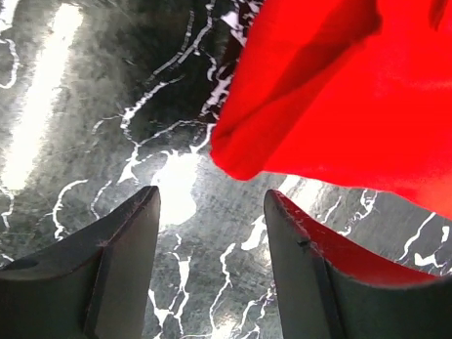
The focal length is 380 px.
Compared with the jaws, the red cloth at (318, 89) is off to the right.
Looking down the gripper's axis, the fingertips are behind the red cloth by 1.0 in.
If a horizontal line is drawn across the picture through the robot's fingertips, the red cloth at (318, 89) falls above it.
